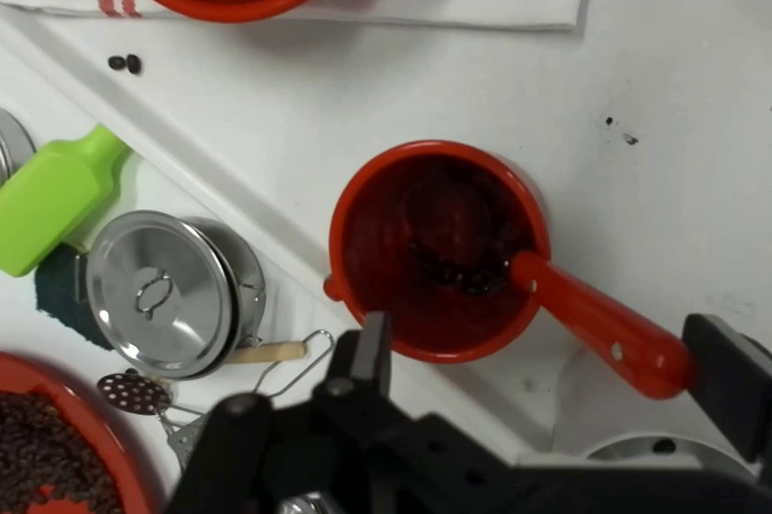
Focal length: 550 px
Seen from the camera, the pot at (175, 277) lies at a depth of 29.5 cm.
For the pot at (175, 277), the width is 9.7 cm.
